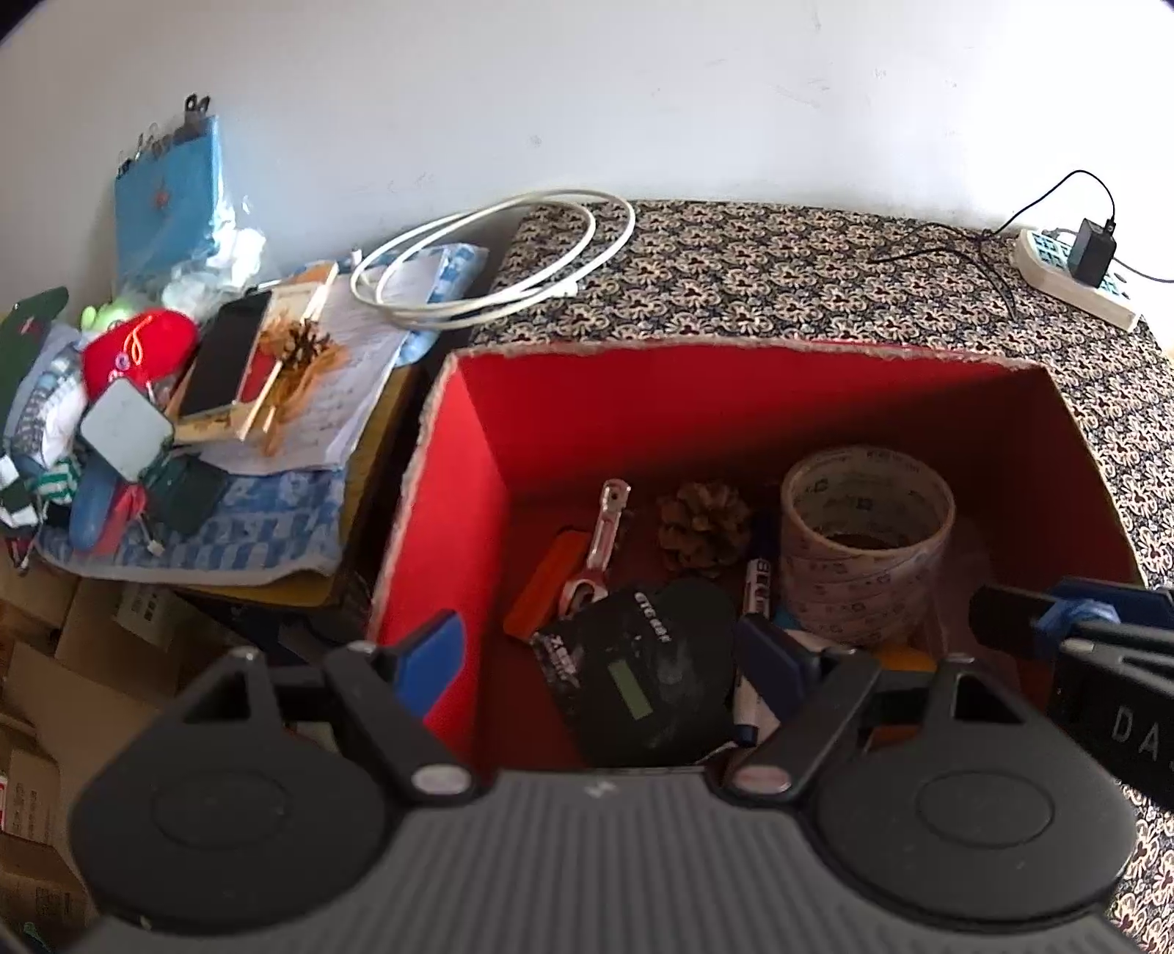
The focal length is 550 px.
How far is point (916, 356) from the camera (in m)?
0.213
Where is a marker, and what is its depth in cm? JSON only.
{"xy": [756, 580], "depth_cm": 26.6}
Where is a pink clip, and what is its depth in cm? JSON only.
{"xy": [606, 528], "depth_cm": 28.0}
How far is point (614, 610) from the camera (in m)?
0.245
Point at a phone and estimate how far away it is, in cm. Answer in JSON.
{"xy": [224, 352], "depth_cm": 42.2}
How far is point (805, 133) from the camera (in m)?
0.458
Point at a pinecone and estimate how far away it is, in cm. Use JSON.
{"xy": [705, 521], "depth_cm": 26.7}
